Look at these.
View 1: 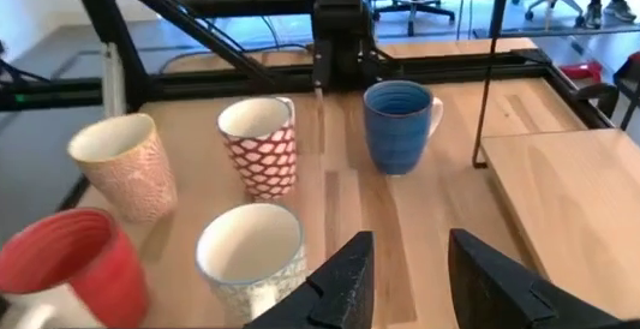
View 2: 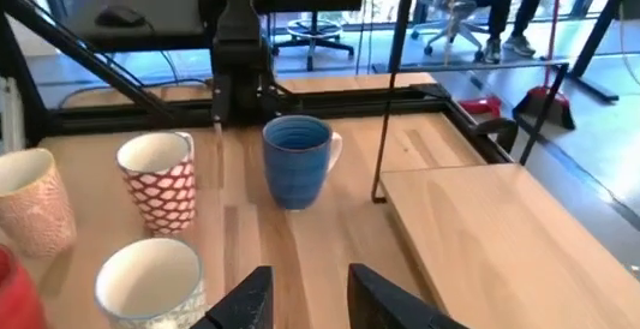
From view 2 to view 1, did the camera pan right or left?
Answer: left
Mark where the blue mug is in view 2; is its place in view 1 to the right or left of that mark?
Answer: right
